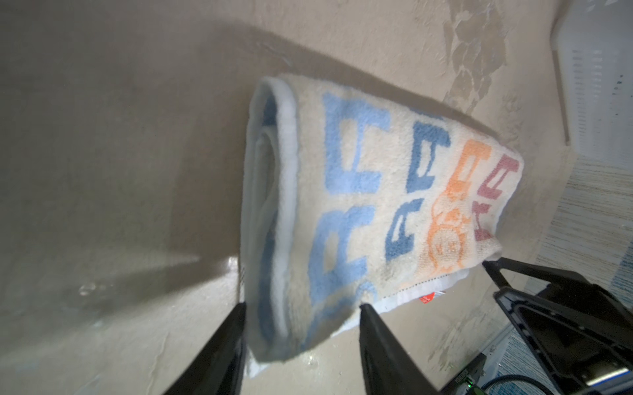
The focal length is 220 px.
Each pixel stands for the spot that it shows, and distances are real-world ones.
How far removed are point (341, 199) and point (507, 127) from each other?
0.25 meters

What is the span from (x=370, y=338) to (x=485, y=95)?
0.22m

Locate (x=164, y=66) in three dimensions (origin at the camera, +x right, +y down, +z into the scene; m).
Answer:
(-0.049, -0.040, 0.076)

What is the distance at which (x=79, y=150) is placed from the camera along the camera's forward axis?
7.1 cm

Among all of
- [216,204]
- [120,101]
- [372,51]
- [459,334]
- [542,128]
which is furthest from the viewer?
[459,334]

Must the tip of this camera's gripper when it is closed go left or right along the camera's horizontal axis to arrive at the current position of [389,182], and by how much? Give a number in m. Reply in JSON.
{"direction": "right", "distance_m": 0.043}

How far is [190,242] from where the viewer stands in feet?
0.31

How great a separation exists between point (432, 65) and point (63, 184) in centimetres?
19.4

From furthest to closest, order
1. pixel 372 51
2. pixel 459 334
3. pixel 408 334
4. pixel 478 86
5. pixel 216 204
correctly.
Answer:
1. pixel 459 334
2. pixel 408 334
3. pixel 478 86
4. pixel 372 51
5. pixel 216 204

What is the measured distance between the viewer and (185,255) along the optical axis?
96 mm

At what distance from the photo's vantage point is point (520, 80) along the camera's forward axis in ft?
0.72

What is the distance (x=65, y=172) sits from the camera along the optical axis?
0.07 m

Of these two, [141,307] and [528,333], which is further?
[528,333]

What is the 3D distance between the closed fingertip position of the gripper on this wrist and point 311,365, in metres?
0.10

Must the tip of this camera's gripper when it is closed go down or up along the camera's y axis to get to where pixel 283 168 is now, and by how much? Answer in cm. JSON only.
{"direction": "up", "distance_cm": 5.8}

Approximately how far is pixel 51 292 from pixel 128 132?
58mm

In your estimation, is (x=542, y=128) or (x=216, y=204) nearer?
(x=216, y=204)

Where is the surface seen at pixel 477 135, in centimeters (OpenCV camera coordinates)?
(12.1, -3.7, 15.5)

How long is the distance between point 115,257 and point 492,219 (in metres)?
0.30

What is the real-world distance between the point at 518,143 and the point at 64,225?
386 millimetres

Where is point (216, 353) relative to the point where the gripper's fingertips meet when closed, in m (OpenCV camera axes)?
(-0.024, -0.008, -0.032)

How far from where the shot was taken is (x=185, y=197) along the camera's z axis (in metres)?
0.09

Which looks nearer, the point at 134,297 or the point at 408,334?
the point at 134,297

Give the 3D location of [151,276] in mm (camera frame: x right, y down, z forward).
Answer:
(-64, 33, 91)

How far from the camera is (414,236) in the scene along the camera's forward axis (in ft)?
0.47

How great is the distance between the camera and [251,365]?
128 millimetres

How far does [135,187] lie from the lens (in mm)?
81
